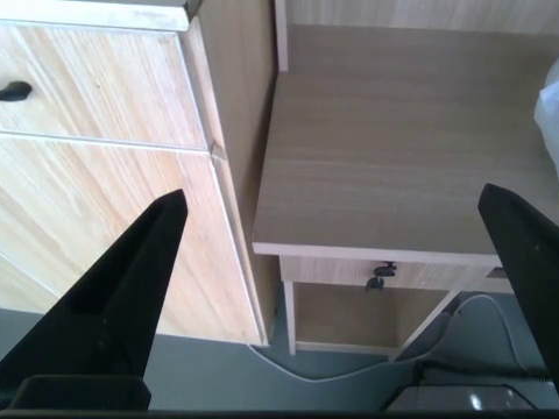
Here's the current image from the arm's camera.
Question: What's the depth of the spot at 330,288 in this frame in centimetres? Number only.
Answer: 105.7

Question: What's the depth of the spot at 465,171 in this frame in centimetres? Number only.
Answer: 52.1

Question: What's the depth of the spot at 30,279 in this frame in centimetres? Number only.
Answer: 85.6

Question: What's the depth of the spot at 172,163 in this frame in centimetres? Number only.
Answer: 42.6

